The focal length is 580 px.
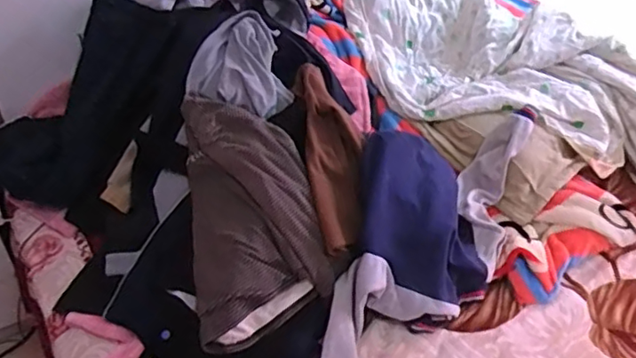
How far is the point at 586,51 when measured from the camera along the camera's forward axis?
160.8 centimetres

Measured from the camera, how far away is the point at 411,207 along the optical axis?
1.187 meters

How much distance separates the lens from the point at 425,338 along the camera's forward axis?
1.172 metres

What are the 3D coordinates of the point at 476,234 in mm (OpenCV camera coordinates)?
(342, 120, 1264)

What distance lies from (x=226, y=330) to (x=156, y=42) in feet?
2.265

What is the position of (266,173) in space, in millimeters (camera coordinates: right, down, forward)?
(-101, -11, 1127)

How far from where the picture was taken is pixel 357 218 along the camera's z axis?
1175 mm

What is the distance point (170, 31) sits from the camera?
134.1 centimetres

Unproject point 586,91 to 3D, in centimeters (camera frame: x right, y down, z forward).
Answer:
(71.0, -23.3, 153.0)

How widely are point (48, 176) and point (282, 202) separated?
0.596 m

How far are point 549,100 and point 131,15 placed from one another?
3.491ft

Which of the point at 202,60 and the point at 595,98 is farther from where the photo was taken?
the point at 595,98

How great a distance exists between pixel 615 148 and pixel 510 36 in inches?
16.83

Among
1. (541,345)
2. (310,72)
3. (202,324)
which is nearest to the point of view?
(202,324)

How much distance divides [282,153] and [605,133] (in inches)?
33.37

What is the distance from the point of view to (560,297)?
1.264m

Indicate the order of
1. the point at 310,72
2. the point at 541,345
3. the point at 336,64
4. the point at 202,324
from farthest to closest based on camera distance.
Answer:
1. the point at 336,64
2. the point at 310,72
3. the point at 541,345
4. the point at 202,324

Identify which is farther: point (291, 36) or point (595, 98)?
point (595, 98)

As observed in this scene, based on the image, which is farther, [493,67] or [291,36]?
[493,67]

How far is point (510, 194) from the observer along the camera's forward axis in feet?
4.502

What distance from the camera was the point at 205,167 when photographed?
1171 millimetres

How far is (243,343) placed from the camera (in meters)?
1.064

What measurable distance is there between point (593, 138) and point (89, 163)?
3.989ft
